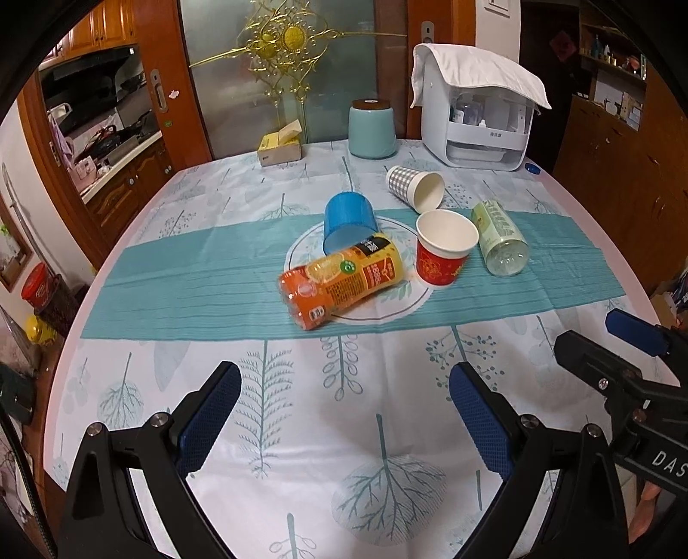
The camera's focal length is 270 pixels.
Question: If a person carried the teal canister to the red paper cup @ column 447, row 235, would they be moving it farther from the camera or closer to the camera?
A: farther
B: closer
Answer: B: closer

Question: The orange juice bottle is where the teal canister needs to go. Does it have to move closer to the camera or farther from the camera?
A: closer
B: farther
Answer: A: closer

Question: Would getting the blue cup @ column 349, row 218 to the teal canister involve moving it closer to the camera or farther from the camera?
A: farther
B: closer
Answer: A: farther

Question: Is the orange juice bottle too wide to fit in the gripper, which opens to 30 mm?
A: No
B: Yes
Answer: B: Yes

